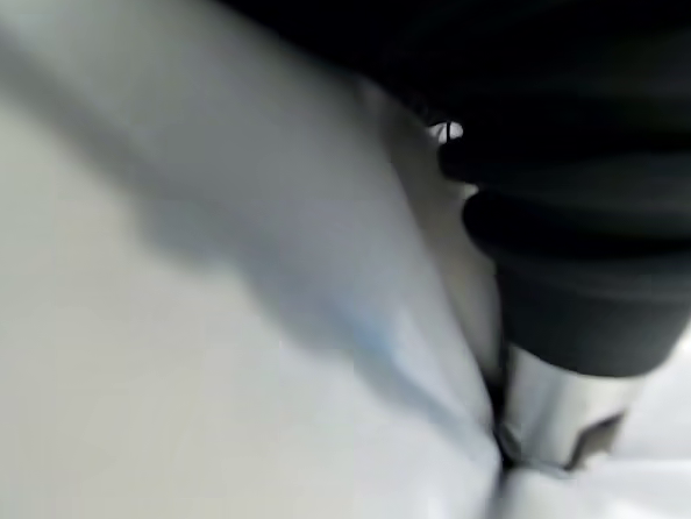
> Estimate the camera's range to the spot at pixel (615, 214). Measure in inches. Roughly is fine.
3 inches
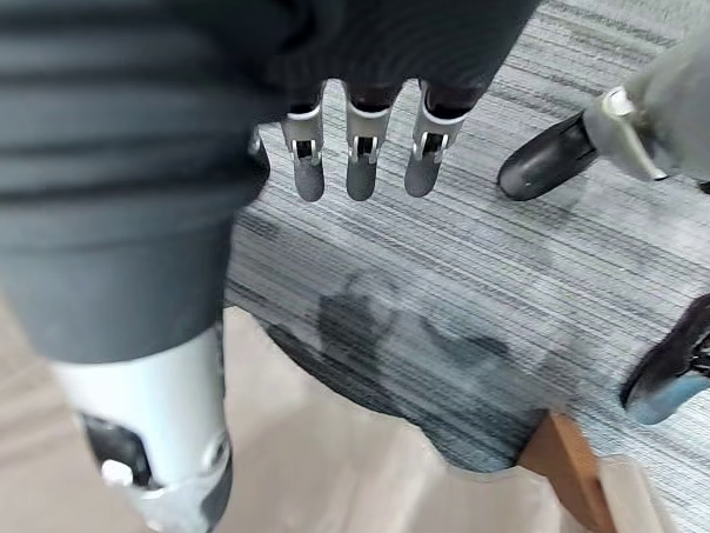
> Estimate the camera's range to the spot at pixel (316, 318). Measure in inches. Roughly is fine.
22 inches
